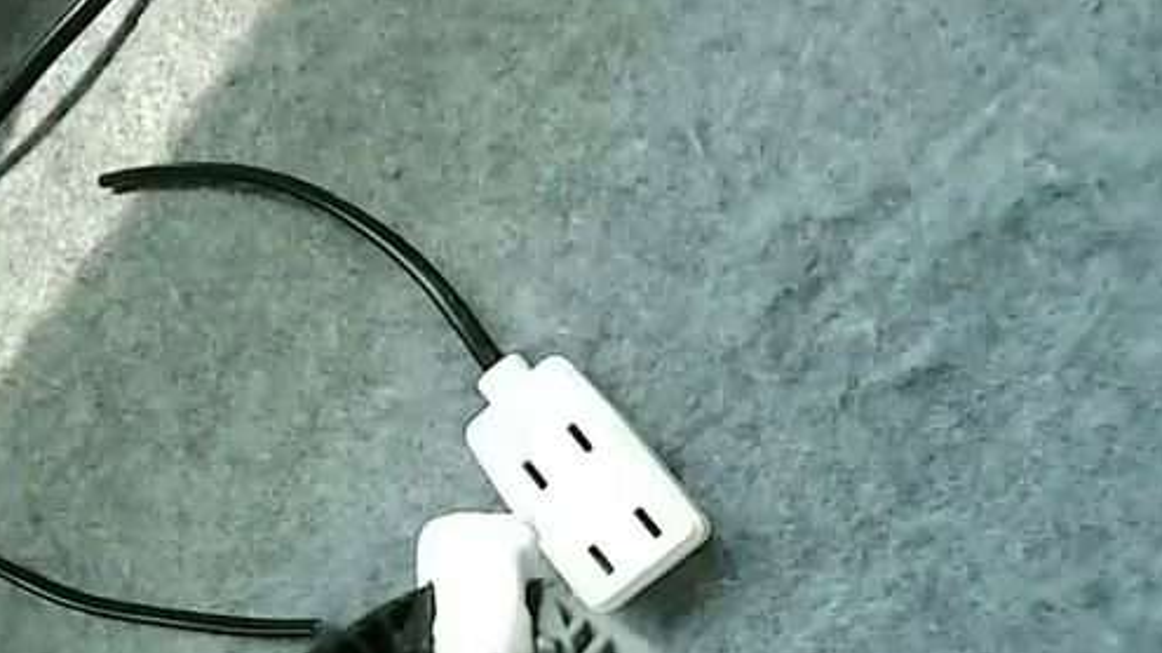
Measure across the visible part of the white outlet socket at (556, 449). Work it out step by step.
True span ≈ 5.5 cm
Endpoints: (494, 372), (658, 577)
Span in pixels = sqrt((658 - 494)^2 + (577 - 372)^2) = 263 px
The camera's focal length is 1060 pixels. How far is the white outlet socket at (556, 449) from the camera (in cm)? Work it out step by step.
Depth = focal length * true span / span in pixels = 1060 * 5.5 / 263 = 22.2 cm
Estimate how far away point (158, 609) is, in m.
0.267
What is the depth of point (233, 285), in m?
0.260
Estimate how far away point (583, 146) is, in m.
0.230
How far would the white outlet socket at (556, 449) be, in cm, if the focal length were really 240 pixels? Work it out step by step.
Depth = focal length * true span / span in pixels = 240 * 5.5 / 263 = 5.0 cm
